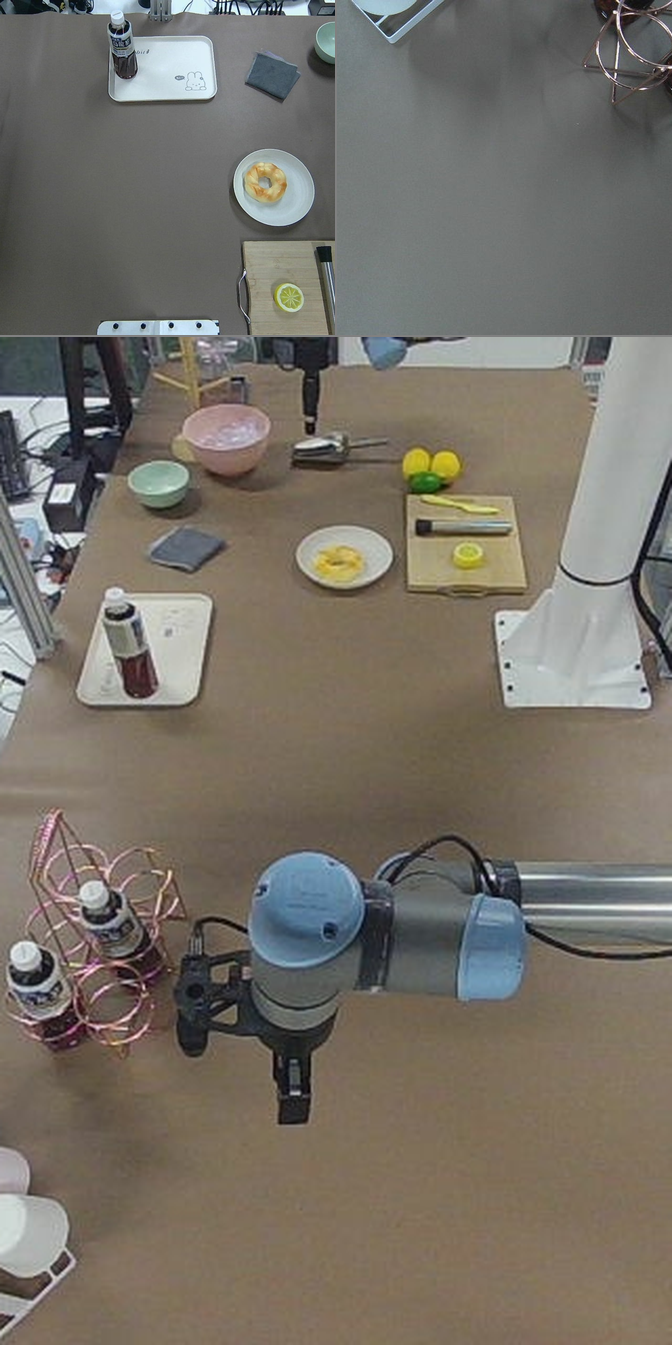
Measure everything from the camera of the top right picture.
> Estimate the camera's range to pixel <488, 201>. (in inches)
15.3
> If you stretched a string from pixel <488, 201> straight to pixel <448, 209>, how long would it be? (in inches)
1.9
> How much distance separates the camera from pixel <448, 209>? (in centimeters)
38.5
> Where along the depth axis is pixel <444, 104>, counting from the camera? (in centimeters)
39.6
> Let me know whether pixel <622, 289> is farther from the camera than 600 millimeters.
no
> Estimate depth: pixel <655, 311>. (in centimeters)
38.5
